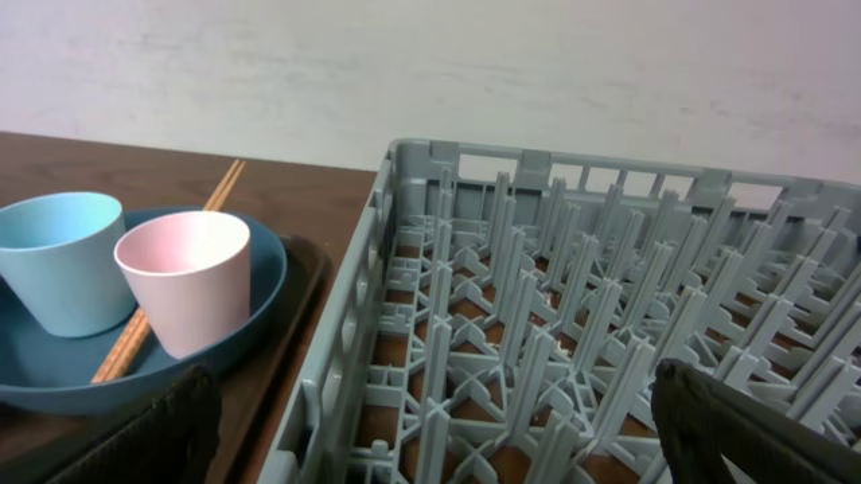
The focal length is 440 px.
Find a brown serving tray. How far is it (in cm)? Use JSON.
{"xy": [31, 429], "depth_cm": 25.1}
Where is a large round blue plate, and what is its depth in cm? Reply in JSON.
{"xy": [49, 363], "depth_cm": 28.6}
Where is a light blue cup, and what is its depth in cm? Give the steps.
Location: (61, 227)
Opposite edges: (55, 194), (73, 336)
Span in pixels = √((73 − 55)² + (336 − 194)²) = 143 px
Actual span ≈ 10.0 cm
Distance = focal length × actual span ÷ span in pixels = 440 × 10.0 ÷ 143 = 30.8 cm
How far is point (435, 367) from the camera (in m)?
0.241
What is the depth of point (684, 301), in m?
0.277
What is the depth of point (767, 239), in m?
0.416
